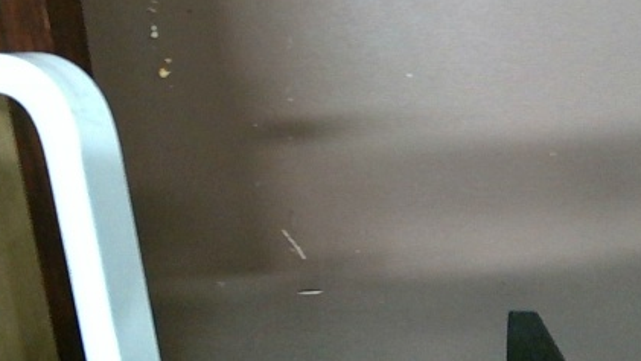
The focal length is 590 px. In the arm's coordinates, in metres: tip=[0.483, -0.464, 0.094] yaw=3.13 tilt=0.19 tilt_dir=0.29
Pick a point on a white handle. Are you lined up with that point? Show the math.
White handle: at (79, 233)
Where the gripper would land: (389, 208)
Offset right in the picture ≈ -0.036 m
Offset up in the picture ≈ 0.045 m (as if seen from straight overhead; perspective puts the point's pixel below the landing spot)
Picture right, in the arm's axes = (cos(yaw), sin(yaw)) = (cos(3.13), sin(3.13)) = (-1.000, 0.012)
Picture up, in the arm's axes = (-sin(yaw), cos(yaw)) = (-0.012, -1.000)
Move = offset right × picture right + offset up × picture up = -0.036 × (-1.000, 0.012) + 0.045 × (-0.012, -1.000) = (0.035, -0.045) m
Goal = tip + move = (0.483, -0.464) + (0.035, -0.045) = (0.518, -0.509) m
Length of the move = √(0.035² + (-0.045)²) = 0.057 m
Lined up (within 0.02 m)? 0.057 ≥ 0.02, so no
